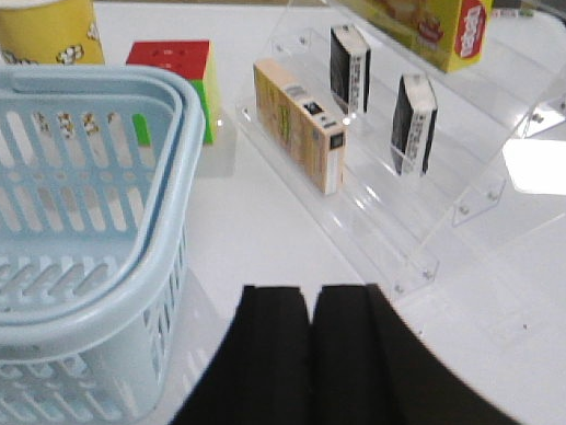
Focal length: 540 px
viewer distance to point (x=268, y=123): 61.4 centimeters.
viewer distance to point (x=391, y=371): 8.4 centimeters.
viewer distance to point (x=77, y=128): 41.9 centimeters.
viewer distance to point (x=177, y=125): 35.2 centimeters.
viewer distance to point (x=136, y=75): 39.4 centimeters.
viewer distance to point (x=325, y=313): 10.6 centimeters.
